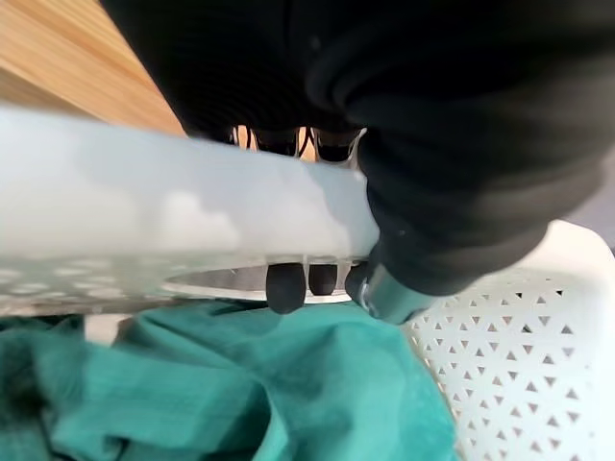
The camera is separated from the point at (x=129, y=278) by 0.092 m.
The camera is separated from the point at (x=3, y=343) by 0.123 m.
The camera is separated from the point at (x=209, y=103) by 0.070 m.
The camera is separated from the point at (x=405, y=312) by 0.095 m.
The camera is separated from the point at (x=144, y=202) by 0.062 m.
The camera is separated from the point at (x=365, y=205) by 0.085 m.
